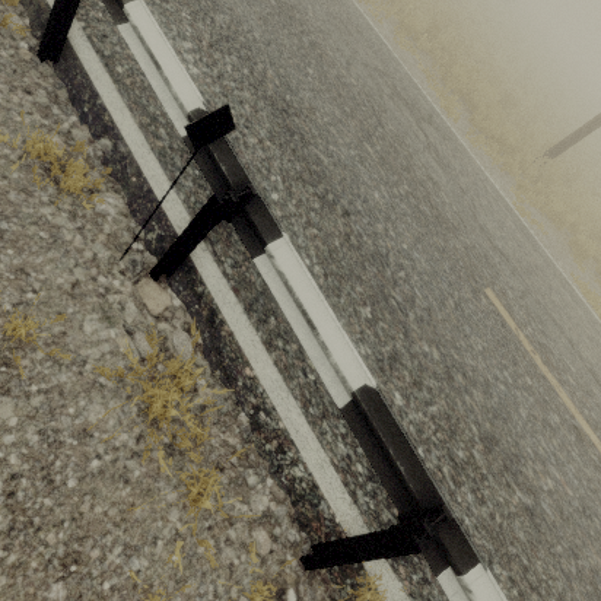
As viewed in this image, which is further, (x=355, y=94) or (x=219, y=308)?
(x=355, y=94)

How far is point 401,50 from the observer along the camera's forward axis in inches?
407

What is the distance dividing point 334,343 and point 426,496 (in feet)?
3.00

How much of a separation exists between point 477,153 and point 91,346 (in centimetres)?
926

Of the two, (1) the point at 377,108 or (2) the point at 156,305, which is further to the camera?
(1) the point at 377,108

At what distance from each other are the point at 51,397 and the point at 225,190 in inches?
61.6

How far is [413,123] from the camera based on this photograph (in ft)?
24.2

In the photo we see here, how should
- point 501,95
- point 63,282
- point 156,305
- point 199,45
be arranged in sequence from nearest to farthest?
point 63,282 → point 156,305 → point 199,45 → point 501,95

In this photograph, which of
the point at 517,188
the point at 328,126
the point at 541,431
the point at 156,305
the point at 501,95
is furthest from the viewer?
the point at 501,95

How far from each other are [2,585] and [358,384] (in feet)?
6.04

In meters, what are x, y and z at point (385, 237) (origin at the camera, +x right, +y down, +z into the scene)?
(0.90, -0.69, 4.94)

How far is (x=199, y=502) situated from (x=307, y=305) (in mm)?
1199

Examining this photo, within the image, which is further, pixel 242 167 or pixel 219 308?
pixel 219 308

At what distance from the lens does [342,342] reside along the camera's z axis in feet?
8.87

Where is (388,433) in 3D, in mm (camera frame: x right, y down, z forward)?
(472, 708, 2628)

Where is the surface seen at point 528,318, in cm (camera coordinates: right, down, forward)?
(293, 20, 618)

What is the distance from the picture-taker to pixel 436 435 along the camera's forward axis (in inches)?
155

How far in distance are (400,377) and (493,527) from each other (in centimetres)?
129

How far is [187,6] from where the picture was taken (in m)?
4.80

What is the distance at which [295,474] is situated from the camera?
3066 millimetres

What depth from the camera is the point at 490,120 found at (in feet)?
34.6

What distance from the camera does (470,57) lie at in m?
14.1

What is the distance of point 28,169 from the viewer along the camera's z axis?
2959mm
